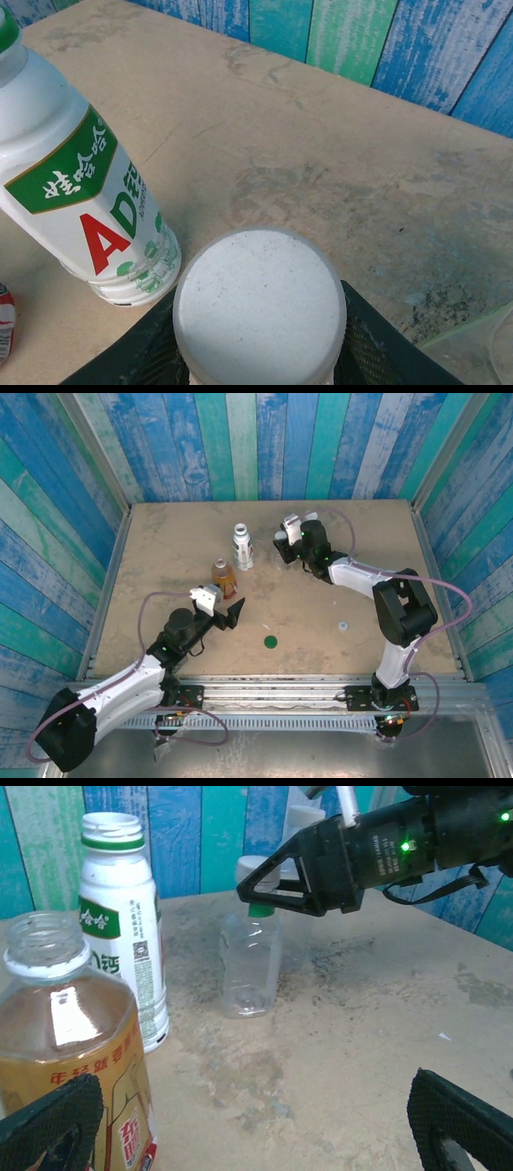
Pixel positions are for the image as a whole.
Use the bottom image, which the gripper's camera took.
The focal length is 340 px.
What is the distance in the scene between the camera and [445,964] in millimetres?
538

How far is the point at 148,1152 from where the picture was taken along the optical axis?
0.22m

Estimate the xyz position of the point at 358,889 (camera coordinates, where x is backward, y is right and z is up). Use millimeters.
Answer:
(-258, 77, 68)

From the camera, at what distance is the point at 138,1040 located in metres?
0.17

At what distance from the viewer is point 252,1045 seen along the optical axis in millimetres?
342

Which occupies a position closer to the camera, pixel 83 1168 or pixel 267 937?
pixel 83 1168

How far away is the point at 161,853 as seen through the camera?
1.921 feet

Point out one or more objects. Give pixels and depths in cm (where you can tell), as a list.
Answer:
- amber bottle (61,1052): 13.3 cm
- small clear bottle (251,969)

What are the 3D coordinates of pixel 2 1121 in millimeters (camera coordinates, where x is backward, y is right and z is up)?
(-65, -50, -28)

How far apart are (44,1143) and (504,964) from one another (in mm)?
677

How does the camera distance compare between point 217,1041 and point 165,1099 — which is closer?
point 165,1099

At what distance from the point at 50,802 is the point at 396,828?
47.0 centimetres

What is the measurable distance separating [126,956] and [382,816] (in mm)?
213

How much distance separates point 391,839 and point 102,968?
23.1 cm

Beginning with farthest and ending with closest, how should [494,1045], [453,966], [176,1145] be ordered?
[453,966], [494,1045], [176,1145]

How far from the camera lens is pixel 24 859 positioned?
1.562ft

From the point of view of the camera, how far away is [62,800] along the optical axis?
46.7cm

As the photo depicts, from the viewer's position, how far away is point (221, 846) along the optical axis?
647 mm
